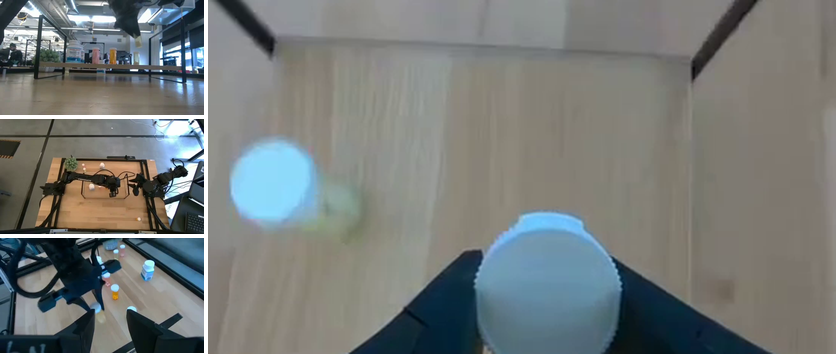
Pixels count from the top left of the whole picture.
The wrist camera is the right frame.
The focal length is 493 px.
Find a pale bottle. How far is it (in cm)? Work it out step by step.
Location: (545, 294)
Opposite edges: (475, 294), (621, 294)
Size in the image = 621 - 475 = 146 px
True size ~ 2.5 cm
Depth = focal length * true size / size in the image = 493 * 2.5 / 146 = 8.4 cm
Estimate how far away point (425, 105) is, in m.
0.229
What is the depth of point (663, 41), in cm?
27.8
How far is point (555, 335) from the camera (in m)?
0.089
